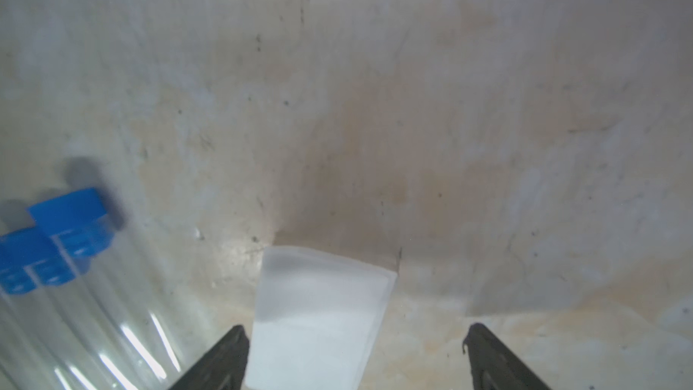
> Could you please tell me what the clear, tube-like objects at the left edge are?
Clear tubes with blue caps
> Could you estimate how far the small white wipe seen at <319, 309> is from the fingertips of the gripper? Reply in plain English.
The fingertips are 20 mm from the small white wipe seen at <319, 309>.
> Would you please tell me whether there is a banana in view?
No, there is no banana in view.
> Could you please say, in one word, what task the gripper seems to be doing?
Grasping
